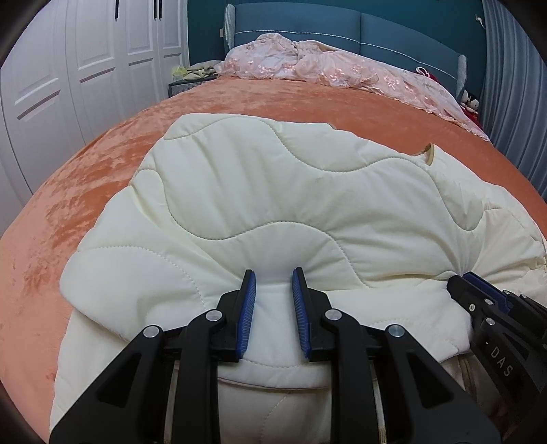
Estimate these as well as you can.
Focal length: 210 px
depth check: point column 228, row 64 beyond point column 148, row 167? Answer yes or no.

Yes

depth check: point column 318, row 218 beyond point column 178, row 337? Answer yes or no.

Yes

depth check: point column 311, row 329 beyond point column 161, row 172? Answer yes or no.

No

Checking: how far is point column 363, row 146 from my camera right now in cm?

13.3 cm

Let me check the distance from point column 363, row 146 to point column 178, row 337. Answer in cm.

15.5 cm

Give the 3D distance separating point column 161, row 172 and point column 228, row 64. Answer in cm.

121.0 cm

